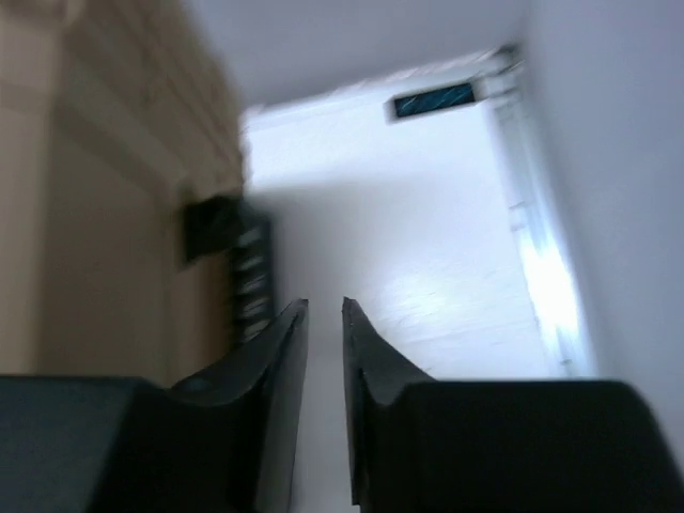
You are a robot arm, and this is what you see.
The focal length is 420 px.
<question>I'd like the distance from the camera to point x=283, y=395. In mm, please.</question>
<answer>roughly 86 mm</answer>
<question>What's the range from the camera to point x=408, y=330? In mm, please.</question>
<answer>roughly 461 mm</answer>
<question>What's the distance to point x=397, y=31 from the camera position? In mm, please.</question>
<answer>roughly 481 mm</answer>
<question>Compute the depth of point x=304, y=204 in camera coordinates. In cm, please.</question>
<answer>roughly 51.8 cm</answer>
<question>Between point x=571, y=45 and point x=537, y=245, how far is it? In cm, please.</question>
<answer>roughly 20.2 cm</answer>
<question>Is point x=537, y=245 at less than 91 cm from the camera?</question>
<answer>yes</answer>
